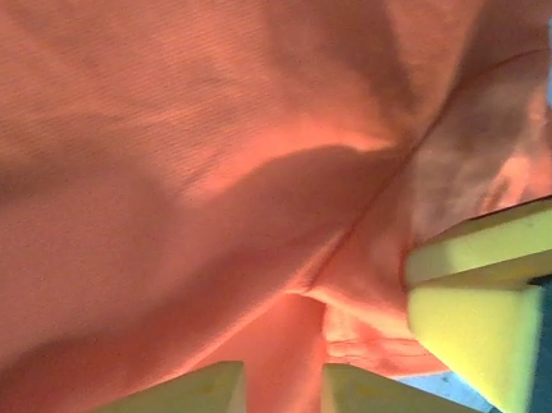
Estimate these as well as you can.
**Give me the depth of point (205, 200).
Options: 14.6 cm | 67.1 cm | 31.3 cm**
14.6 cm

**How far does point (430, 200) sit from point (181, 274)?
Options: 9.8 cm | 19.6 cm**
9.8 cm

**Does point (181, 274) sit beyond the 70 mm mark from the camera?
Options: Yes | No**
Yes

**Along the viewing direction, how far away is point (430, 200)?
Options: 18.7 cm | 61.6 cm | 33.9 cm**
18.7 cm

